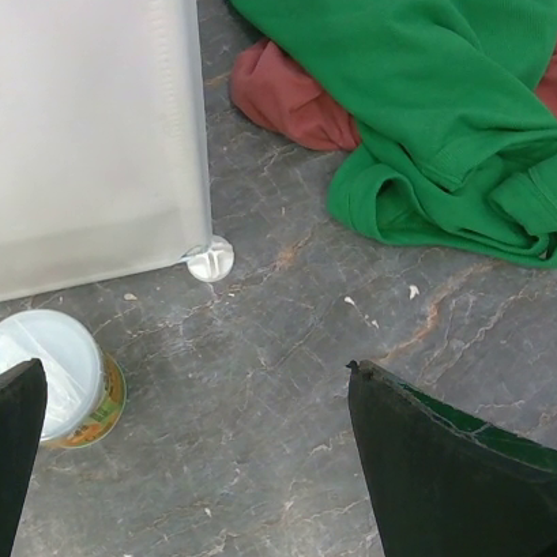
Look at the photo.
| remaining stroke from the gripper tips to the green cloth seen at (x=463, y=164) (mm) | 215 |
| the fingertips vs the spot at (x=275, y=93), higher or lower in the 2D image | lower |
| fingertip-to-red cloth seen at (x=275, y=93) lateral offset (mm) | right: 58 |
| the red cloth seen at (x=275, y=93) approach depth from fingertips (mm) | 295 |
